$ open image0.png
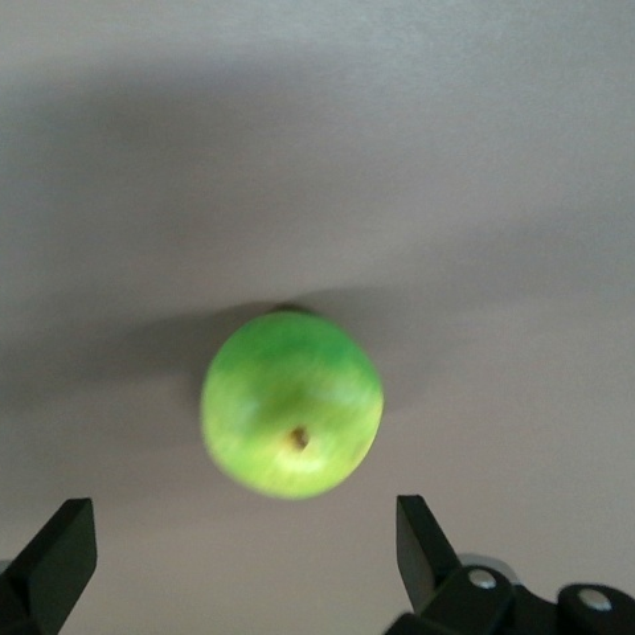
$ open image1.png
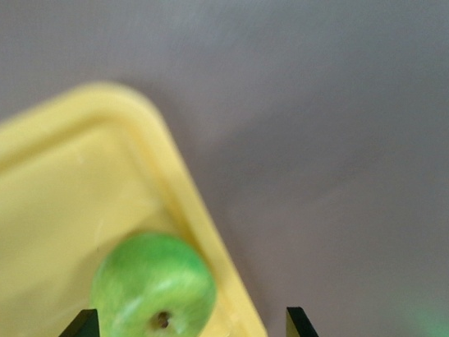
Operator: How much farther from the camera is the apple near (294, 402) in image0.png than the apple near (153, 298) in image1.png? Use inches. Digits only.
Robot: 1.2
